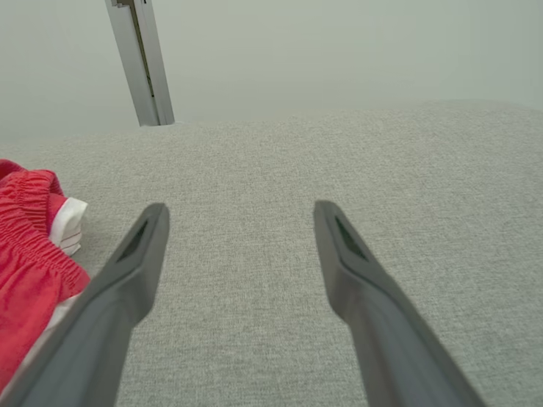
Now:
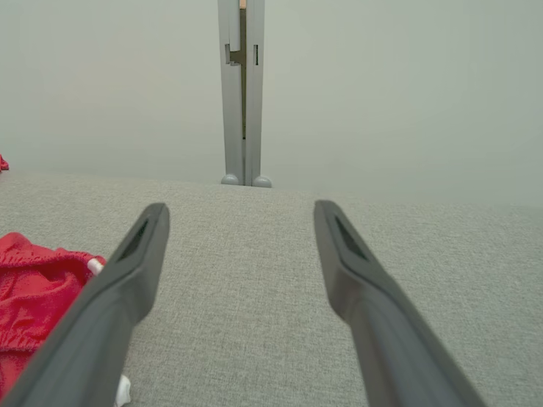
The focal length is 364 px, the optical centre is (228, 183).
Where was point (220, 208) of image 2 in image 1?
[114, 144]
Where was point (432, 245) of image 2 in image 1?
[313, 138]
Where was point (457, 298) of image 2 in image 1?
[330, 176]
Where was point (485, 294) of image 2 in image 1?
[355, 168]
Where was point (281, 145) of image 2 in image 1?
[187, 82]
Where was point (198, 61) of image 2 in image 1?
[81, 4]
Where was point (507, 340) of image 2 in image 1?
[371, 200]
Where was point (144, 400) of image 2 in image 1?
hidden
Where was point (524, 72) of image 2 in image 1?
out of view
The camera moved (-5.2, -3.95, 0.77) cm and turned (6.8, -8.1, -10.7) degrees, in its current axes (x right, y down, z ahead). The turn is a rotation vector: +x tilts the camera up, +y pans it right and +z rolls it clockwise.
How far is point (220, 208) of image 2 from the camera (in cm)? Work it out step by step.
In image 1: (114, 144)
Lens distortion: small
With the camera's turn undone = (114, 144) rotated by (-6.8, 8.1, 10.7) degrees = (174, 173)
Disparity in x = 174 − 220 = -46 px
Pixels from centre = 174 − 228 = -54 px
Depth = (focal length × move right − pixels from centre × move ahead) ÷ disparity = (364 × (-5.2) − (-54) × 0.77) ÷ (-46) = (-1892.8 − (-41.58)) ÷ (-46) = -1851.22 ÷ (-46) = 40.2 cm
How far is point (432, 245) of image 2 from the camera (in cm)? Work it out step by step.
In image 1: (313, 138)
Lens distortion: small
With the camera's turn undone = (313, 138) rotated by (-6.8, 8.1, 10.7) degrees = (372, 202)
Disparity in x = 372 − 432 = -60 px
Pixels from centre = 372 − 228 = 144 px
Depth = (focal length × move right − pixels from centre × move ahead) ÷ disparity = (364 × (-5.2) − 144 × 0.77) ÷ (-60) = (-1892.8 − 110.88) ÷ (-60) = -2003.68 ÷ (-60) = 33.4 cm
